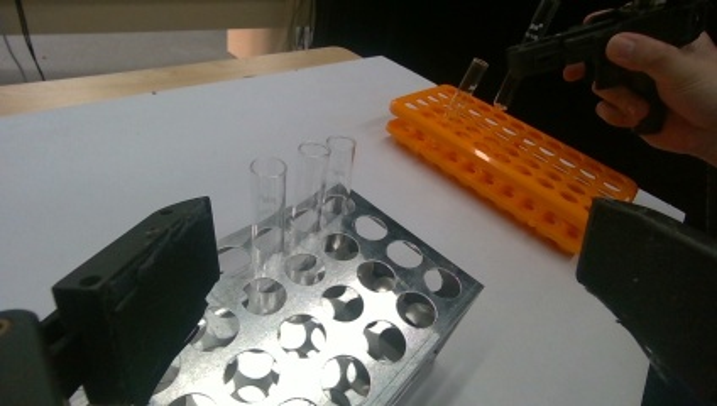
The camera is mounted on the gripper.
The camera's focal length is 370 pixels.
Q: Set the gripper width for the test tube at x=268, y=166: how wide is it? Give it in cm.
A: 1.3
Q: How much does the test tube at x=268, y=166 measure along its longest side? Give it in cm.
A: 5.2
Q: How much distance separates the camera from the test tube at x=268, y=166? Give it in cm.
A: 15.6
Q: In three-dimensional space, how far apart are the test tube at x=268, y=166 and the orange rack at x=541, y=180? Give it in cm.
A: 27.5
